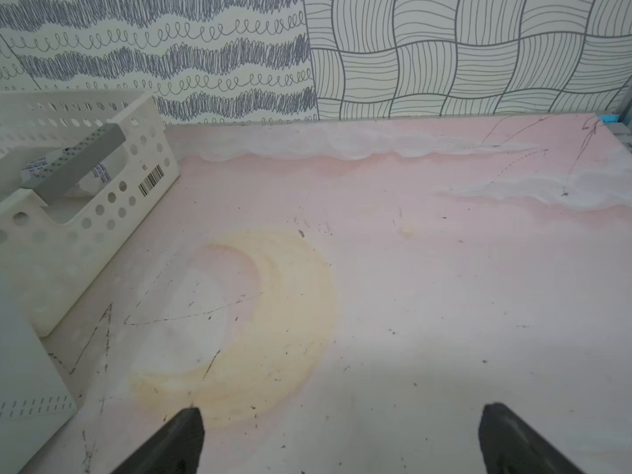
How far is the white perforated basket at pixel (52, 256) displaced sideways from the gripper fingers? Left 20.2 cm.
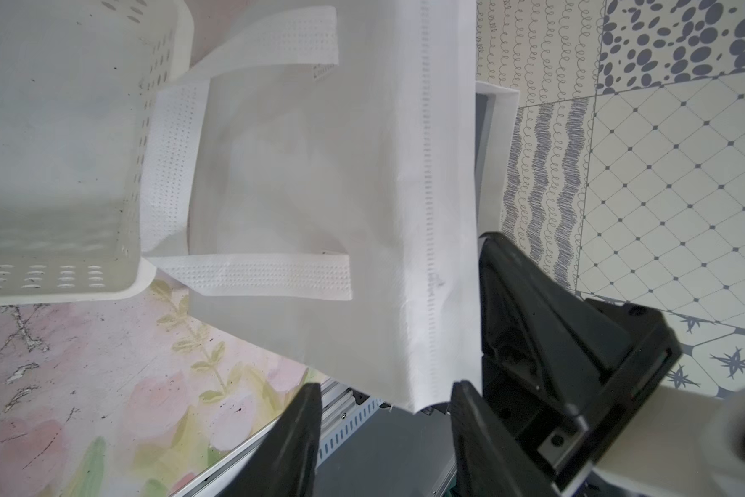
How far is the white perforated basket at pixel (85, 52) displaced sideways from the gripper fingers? Left 24.5 cm.
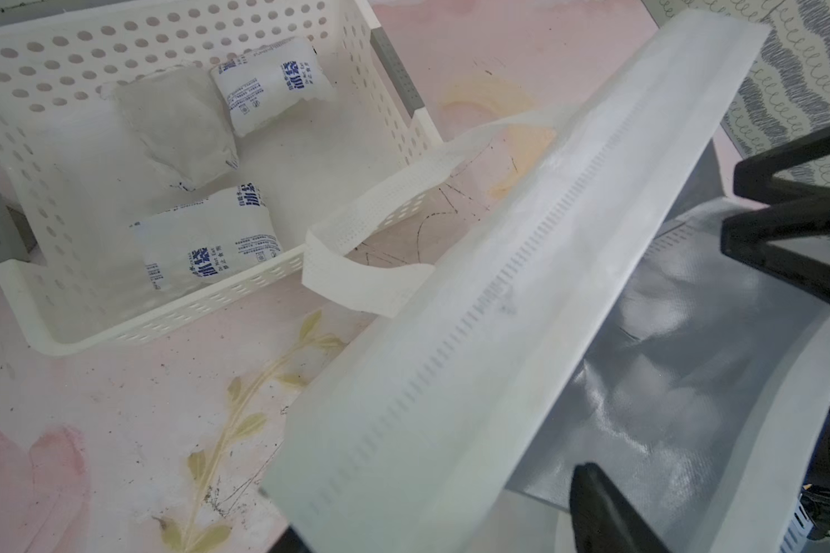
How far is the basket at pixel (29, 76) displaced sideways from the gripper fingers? Left 32.4 cm.
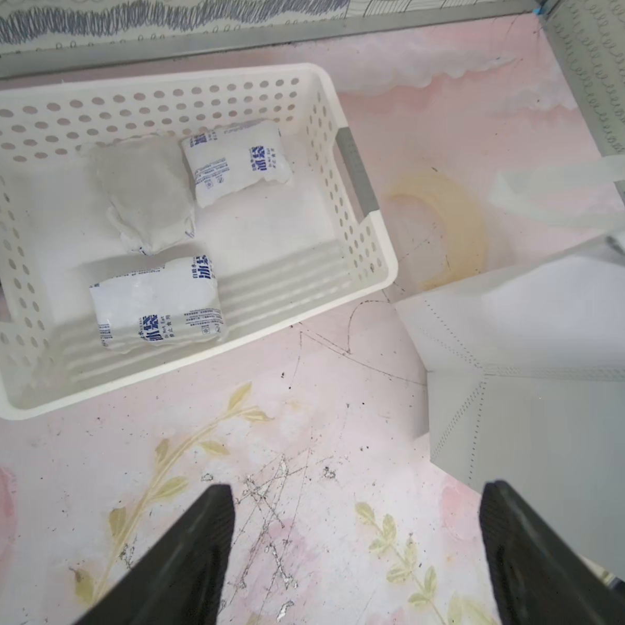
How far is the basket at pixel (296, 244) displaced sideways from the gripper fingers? Left 6.5 cm.
